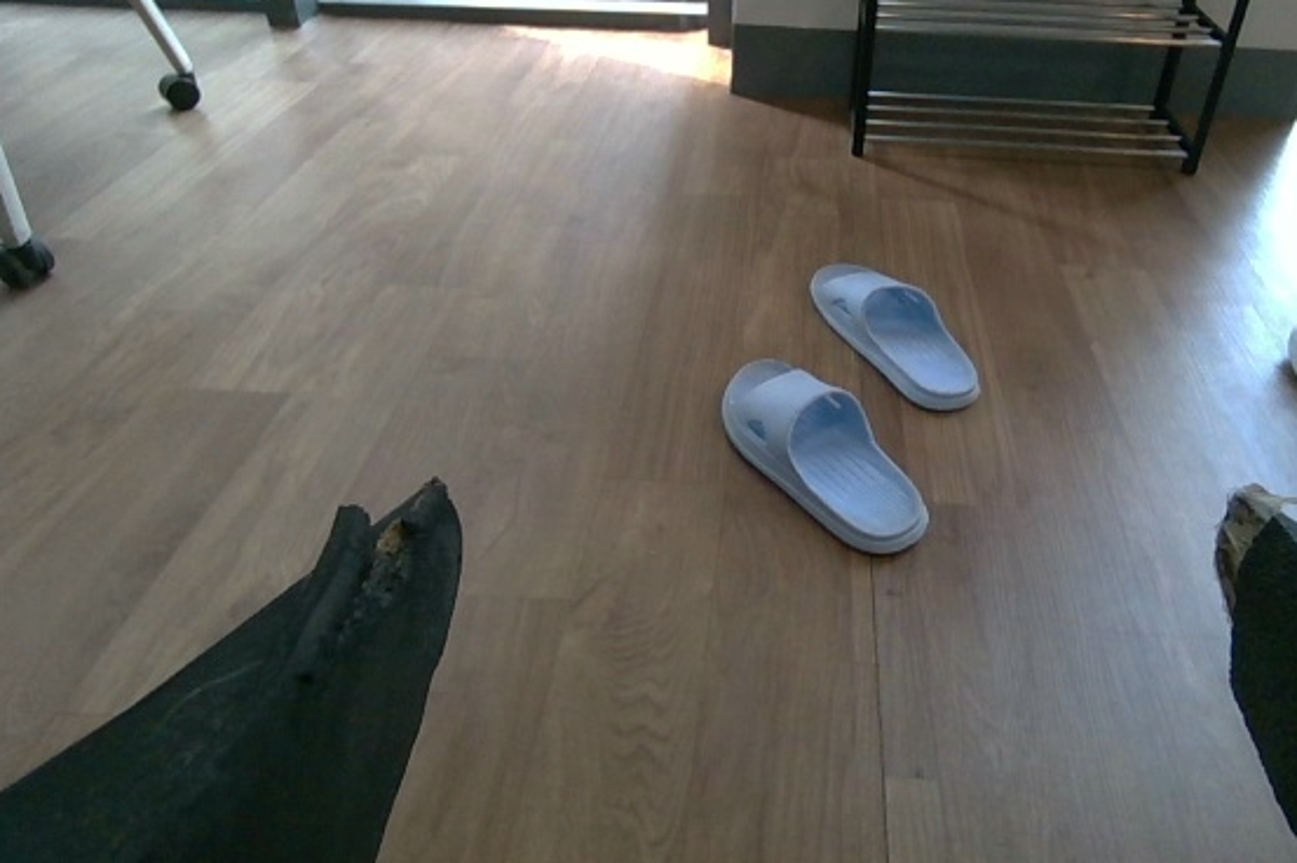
In the real world, the longest dimension of the pale blue slipper at [798, 425] is about 0.22 m.
Comparing how far the castor wheel at [181, 94] and the pale blue slipper at [798, 425] are from the camera, the nearer is the pale blue slipper.
